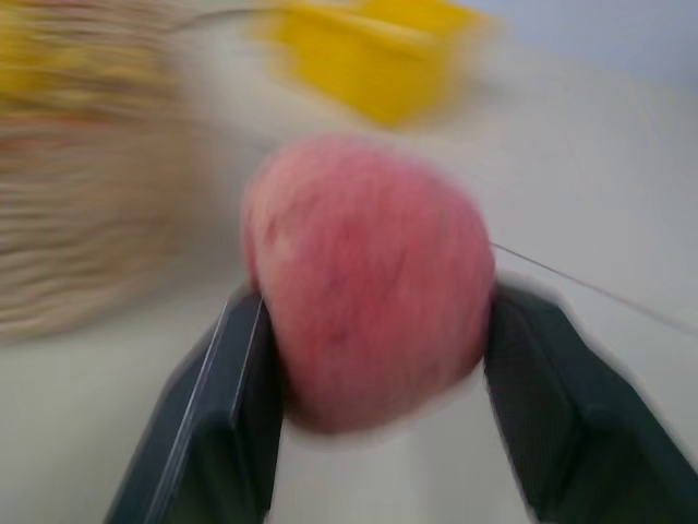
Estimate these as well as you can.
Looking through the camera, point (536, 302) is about 7.2cm away.
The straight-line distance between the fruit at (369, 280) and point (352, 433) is 2.8cm.
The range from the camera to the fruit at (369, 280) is 6.9cm.
